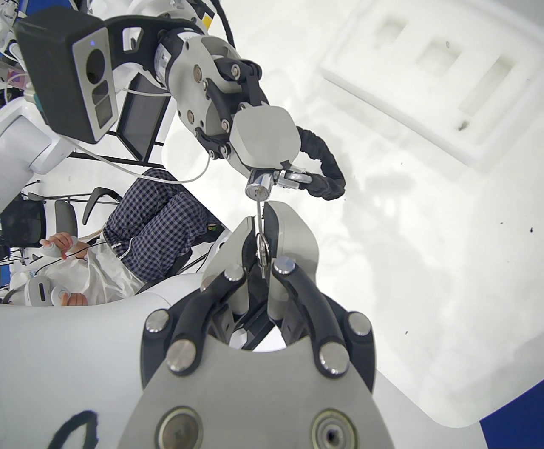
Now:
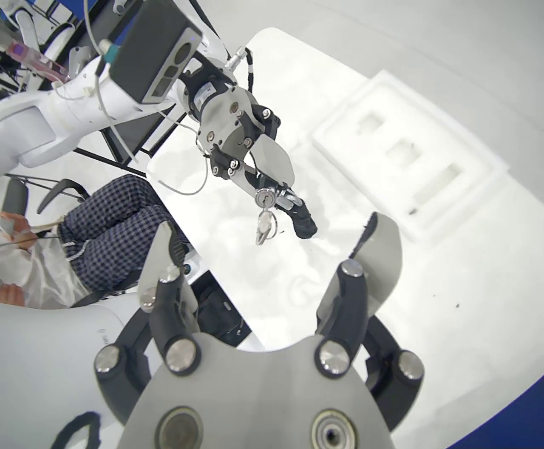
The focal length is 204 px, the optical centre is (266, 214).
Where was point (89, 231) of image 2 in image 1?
[131, 230]
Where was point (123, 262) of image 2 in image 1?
[166, 251]
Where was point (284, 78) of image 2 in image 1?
[275, 11]
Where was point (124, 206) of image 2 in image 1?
[154, 199]
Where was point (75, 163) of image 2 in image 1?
[106, 172]
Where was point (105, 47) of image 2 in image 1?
moved
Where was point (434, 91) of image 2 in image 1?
out of view
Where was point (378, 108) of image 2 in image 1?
[394, 10]
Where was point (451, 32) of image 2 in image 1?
out of view
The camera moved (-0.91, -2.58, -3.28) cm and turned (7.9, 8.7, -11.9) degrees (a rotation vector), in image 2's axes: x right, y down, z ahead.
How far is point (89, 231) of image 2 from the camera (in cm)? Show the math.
Same point in image 1: (131, 230)
Lens distortion: too large to triangulate
Estimated depth ≈ 79.8 cm
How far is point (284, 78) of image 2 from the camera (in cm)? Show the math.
Same point in image 1: (275, 11)
Lens distortion: too large to triangulate
Estimated depth ≈ 52.6 cm
